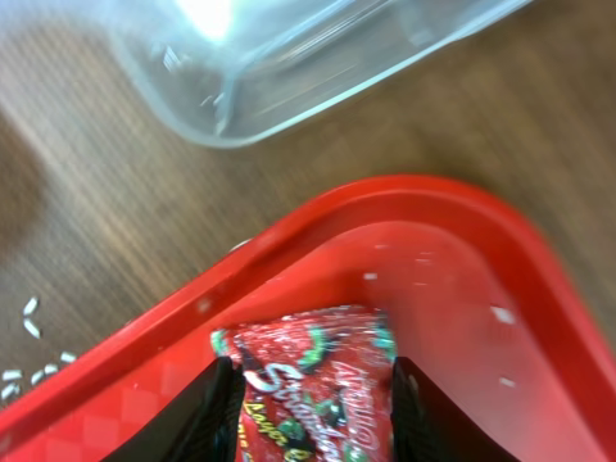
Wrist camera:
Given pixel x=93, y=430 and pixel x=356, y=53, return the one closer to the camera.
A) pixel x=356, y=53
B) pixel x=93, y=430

A)

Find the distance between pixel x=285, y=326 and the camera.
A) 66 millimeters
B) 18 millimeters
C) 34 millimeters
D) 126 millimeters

D)

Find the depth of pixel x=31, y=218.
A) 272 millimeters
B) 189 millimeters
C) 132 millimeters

C)

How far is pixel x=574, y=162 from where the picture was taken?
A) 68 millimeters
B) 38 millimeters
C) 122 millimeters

C)

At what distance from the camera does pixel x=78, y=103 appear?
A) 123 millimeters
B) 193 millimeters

A)

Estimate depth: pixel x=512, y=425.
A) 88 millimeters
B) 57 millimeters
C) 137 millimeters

C)

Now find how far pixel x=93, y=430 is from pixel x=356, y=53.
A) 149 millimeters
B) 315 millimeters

A)

